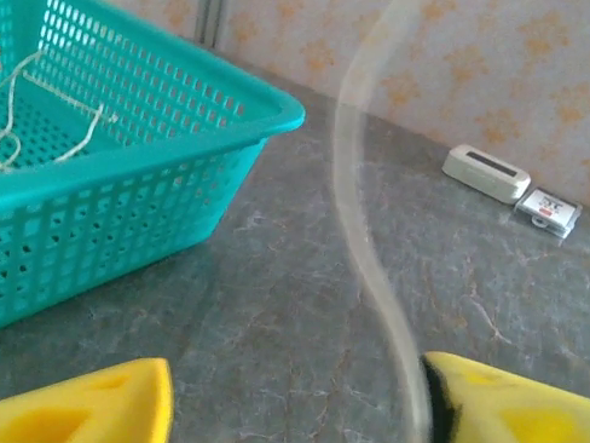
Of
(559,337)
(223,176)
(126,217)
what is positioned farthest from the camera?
(559,337)

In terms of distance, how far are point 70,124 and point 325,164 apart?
0.786 feet

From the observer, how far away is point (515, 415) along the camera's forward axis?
0.227 ft

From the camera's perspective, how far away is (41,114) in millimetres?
409

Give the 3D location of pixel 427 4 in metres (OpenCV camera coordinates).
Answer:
(0.177, -0.290, 0.626)

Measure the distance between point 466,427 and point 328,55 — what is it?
0.70 meters

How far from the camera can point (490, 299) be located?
35.8cm

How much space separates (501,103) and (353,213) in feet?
1.12

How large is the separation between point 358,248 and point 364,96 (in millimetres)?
409

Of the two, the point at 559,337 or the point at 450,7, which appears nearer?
the point at 559,337

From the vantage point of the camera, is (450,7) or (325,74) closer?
(450,7)

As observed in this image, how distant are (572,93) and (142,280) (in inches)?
22.18

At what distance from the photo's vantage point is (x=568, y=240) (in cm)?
47.9

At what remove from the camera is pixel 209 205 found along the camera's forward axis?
28.4 centimetres

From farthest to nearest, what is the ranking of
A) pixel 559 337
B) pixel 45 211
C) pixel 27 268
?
1. pixel 559 337
2. pixel 27 268
3. pixel 45 211

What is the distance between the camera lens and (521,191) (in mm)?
511

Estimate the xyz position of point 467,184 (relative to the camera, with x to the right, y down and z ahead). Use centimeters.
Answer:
(19.1, -4.1, 52.9)

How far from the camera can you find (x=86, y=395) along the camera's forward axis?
0.08 meters

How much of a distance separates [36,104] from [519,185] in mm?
484

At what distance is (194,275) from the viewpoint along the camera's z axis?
29.6 centimetres

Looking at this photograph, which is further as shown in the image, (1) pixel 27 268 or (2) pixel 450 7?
(2) pixel 450 7

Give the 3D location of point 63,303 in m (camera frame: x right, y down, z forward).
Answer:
(-0.123, 0.043, 0.251)

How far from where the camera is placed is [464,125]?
0.66m
